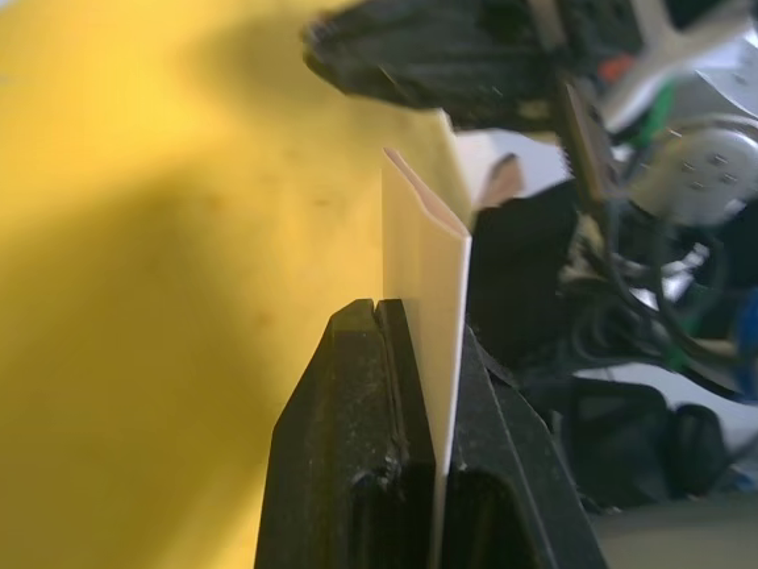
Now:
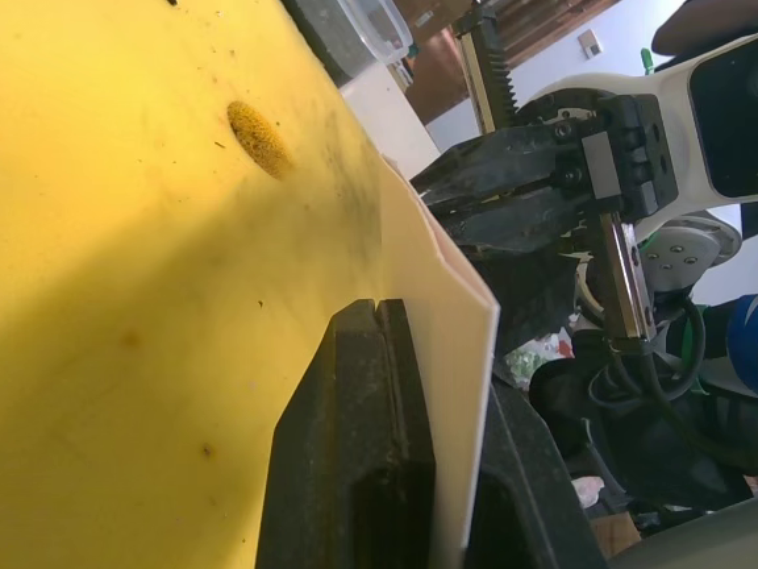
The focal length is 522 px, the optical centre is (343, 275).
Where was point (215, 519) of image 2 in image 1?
[256, 381]
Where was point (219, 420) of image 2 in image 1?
[268, 299]
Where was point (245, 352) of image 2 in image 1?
[295, 247]
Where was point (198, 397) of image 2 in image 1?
[254, 272]
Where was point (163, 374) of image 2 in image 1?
[230, 243]
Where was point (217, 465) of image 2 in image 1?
[263, 336]
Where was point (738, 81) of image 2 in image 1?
out of view
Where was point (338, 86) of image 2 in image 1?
hidden
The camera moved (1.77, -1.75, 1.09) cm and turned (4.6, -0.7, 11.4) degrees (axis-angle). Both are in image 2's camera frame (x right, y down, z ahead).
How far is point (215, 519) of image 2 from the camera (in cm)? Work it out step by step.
Match in image 1: (256, 381)
Lens distortion: small
Corrected for the turn = (256, 381) rotated by (-4.6, 0.7, -11.4) degrees = (288, 440)
Disparity in y = 440 - 519 = -79 px
Pixels from centre = 440 - 275 = 165 px
Depth = (focal length * move down - pixels from centre * move ahead) / disparity = (522 * (-1.75) - 165 * 1.09) / (-79) = (-913.5 - 179.85) / (-79) = -1093.35 / (-79) = 13.8 cm
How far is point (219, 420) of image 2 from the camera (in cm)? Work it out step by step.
Match in image 1: (268, 299)
Lens distortion: small
Corrected for the turn = (268, 299) rotated by (-4.6, 0.7, -11.4) degrees = (284, 355)
Disparity in x = 284 - 219 = 65 px
Pixels from centre = 284 - 343 = -59 px
Depth = (focal length * move right - pixels from centre * move ahead) / disparity = (522 * 1.77 - (-59) * 1.09) / 65 = (923.94 - (-64.31)) / 65 = 988.25 / 65 = 15.2 cm
